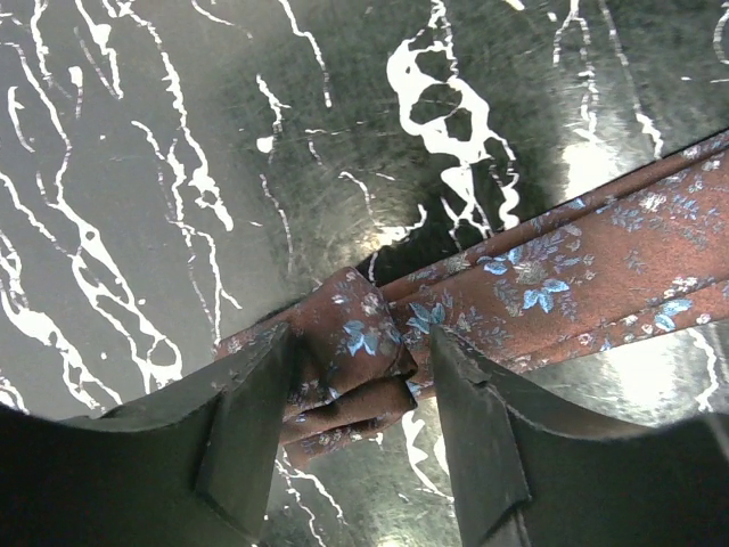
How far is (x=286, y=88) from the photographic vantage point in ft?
0.505

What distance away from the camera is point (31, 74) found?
7.33 inches

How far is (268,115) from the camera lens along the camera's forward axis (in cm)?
15.8

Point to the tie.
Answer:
(570, 272)

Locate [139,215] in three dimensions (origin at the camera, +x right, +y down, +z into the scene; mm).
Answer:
(-95, -26, 185)

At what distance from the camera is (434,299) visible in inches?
5.71

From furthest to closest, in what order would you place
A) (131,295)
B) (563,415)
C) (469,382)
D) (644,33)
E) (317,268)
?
(131,295)
(317,268)
(644,33)
(469,382)
(563,415)

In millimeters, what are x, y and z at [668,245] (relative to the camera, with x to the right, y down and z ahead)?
(83, -9, 121)

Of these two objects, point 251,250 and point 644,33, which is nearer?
point 644,33

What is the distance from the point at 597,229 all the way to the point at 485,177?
36 mm

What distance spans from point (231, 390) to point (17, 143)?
18.7 cm

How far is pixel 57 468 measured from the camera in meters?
0.043

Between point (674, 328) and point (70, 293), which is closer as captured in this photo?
point (674, 328)

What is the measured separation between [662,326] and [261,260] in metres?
0.136

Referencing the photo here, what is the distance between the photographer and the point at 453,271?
0.482 feet

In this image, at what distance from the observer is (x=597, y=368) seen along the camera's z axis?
14.3cm

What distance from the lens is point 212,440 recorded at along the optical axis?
0.077 m

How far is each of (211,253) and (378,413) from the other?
9.5 centimetres
